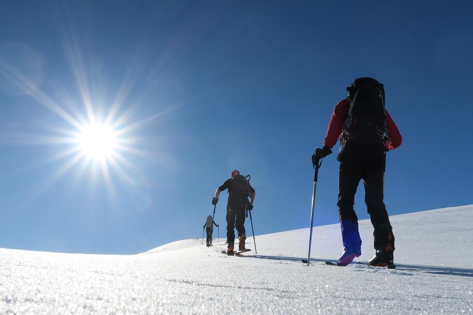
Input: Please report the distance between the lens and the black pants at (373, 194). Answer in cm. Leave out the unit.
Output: 349
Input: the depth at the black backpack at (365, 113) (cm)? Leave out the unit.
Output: 356
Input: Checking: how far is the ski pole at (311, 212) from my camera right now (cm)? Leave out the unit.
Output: 401
